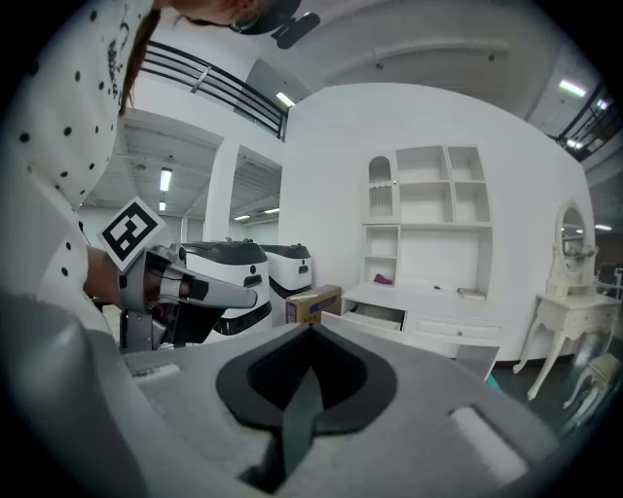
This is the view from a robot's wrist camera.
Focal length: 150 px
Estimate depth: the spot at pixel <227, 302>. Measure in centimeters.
Close to 14.8 centimeters.
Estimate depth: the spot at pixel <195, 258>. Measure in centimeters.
Close to 67.0 centimeters.
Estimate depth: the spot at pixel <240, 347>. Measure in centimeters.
Close to 6.8 centimeters.
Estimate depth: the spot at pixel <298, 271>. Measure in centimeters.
Close to 134.3 centimeters.
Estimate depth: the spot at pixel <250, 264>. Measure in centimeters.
Close to 82.2 centimeters.
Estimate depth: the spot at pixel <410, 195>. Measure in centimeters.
Close to 113.1 centimeters.
